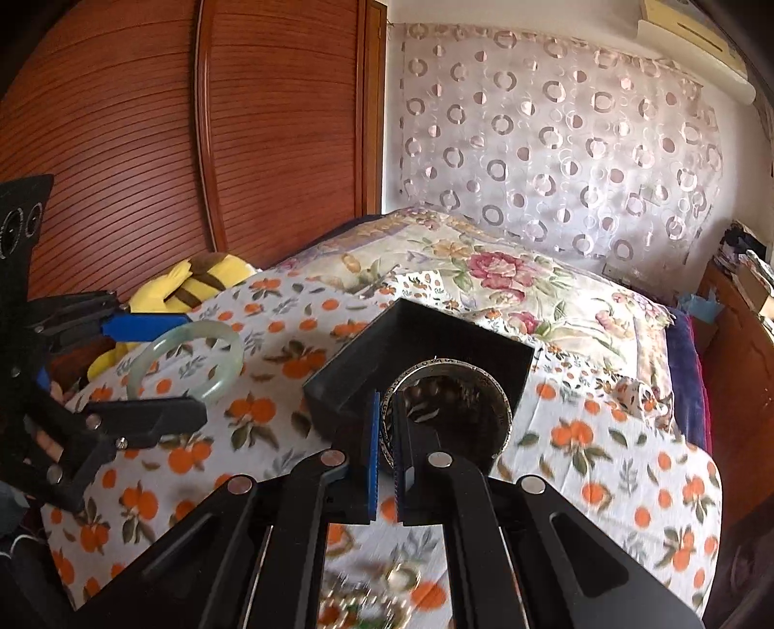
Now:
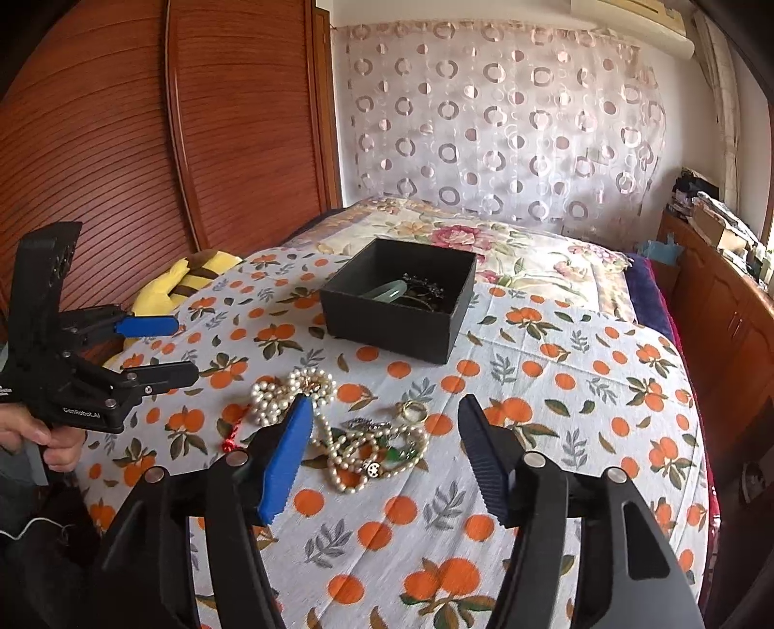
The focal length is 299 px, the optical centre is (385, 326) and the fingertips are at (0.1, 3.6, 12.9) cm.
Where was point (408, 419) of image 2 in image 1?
[392, 585]
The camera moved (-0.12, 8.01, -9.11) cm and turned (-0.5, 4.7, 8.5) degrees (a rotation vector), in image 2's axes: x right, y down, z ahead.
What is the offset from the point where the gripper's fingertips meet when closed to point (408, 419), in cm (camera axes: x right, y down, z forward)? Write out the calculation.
In image 1: (392, 585)
Lens distortion: too large to triangulate
Depth by eye ≈ 22.1 cm
Right of the camera ≈ 1.8 cm
Down from the camera ≈ 7.1 cm
Offset = (right, down, depth) - fingertips = (1.8, 7.1, 22.1) - (0.1, 3.6, 12.9) = (1.7, 3.5, 9.2) cm
Is that point where the fingertips would close? no
